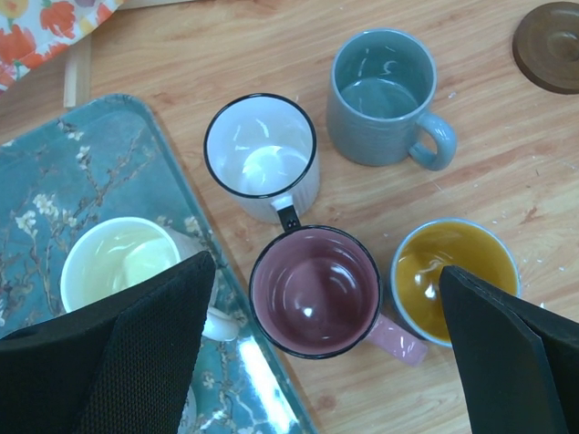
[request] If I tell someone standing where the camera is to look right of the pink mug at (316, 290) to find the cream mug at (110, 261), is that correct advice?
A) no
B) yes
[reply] A)
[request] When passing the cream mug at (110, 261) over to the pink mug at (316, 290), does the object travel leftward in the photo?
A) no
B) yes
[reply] A)
